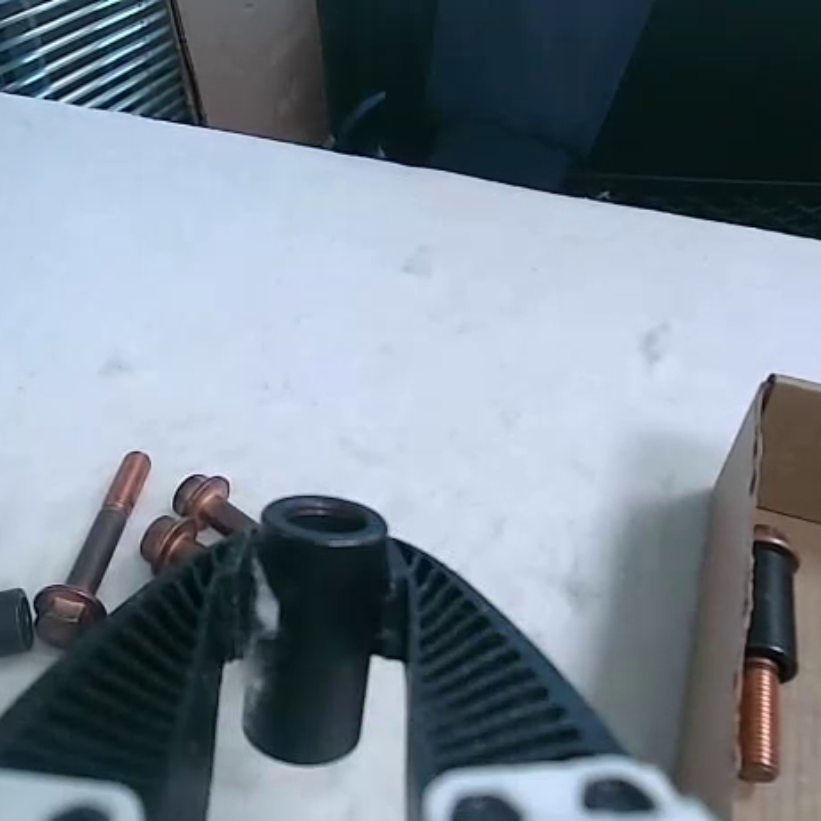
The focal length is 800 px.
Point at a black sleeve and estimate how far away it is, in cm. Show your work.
Location: (315, 629)
Edge pixels: (309, 764), (329, 498)
Size in pixels = √((329 − 309)² + (764 − 498)²) = 267 px
Actual size ≈ 4.4 cm
Distance from the camera = focal length × actual size ÷ size in pixels = 800 × 4.4 ÷ 267 = 13.2 cm
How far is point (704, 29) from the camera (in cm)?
58.4
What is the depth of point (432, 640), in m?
0.108
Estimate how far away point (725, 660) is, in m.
0.188
